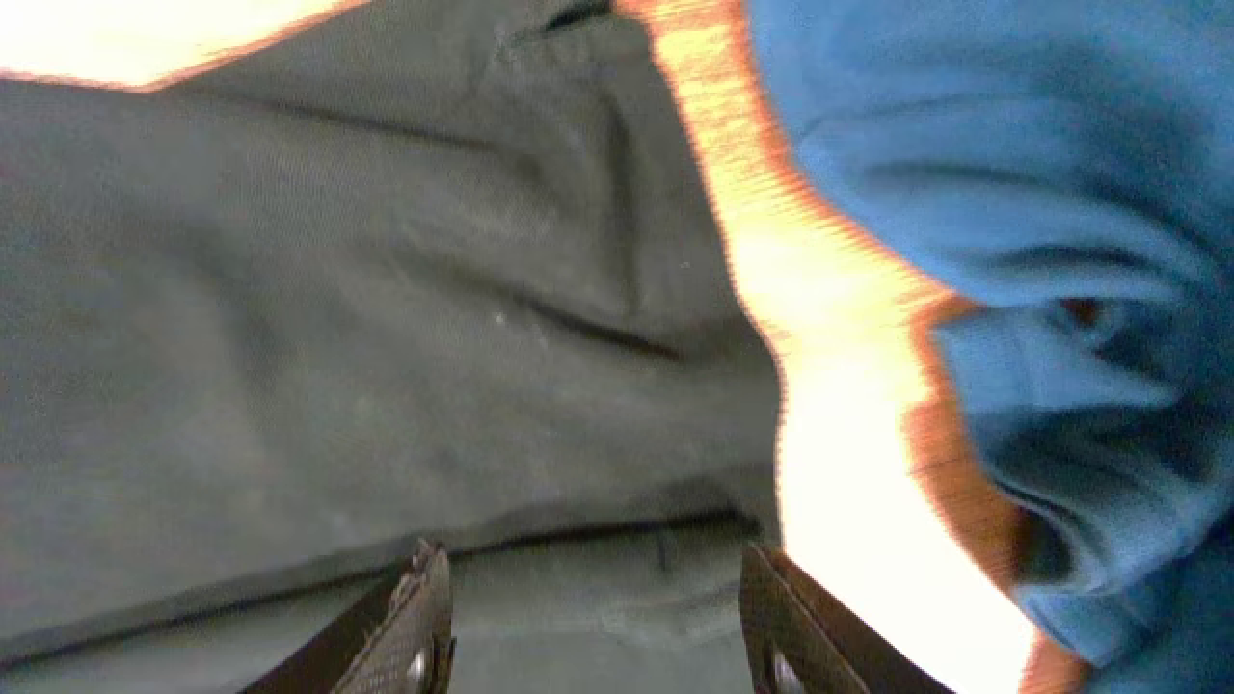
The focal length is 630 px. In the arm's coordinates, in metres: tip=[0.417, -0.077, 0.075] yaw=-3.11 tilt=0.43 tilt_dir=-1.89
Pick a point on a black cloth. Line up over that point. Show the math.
Black cloth: at (375, 328)
Spot straight below the gripper: (565, 459)
Offset right in the picture ≈ -0.052 m
Offset up in the picture ≈ 0.037 m
Picture right, in the arm's axes = (cos(yaw), sin(yaw)) = (cos(-3.11), sin(-3.11)) = (-1.000, -0.032)
Picture up, in the arm's axes = (-sin(yaw), cos(yaw)) = (0.032, -1.000)
Move = offset right × picture right + offset up × picture up = -0.052 × (-1.000, -0.032) + 0.037 × (0.032, -1.000) = (0.053, -0.035) m
Goal = tip + move = (0.417, -0.077) + (0.053, -0.035) = (0.470, -0.112) m
Distance to move = √(0.053² + (-0.035)²) = 0.064 m
Lined up already (within 0.02 m)? 0.064 ≥ 0.02, so no
